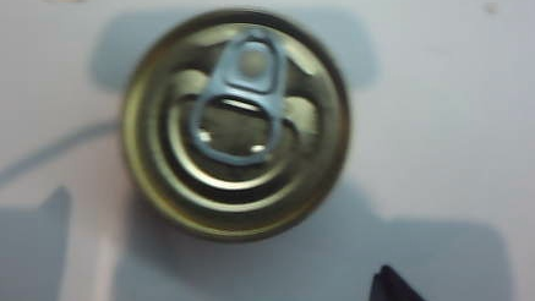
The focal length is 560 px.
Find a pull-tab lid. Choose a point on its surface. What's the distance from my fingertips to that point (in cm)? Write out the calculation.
Where the fingertips would meet: pixel (169, 285), depth: about 9.6 cm
Pull-tab lid: pixel (236, 126), depth: about 13.0 cm
Ahead = object depth - fingertip depth = 13.0 - 9.6 = 3.4 cm
Right of the fingertips: about 1.3 cm
Down from the fingertips: about -2.4 cm
Straight-line distance = sqrt(ahead^2 + right^2 + down^2) = sqrt(3.4^2 + 1.3^2 + (-2.4)^2) = 4.4 cm
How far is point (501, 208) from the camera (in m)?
0.154
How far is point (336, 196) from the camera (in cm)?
15.9
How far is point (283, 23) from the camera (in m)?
0.134
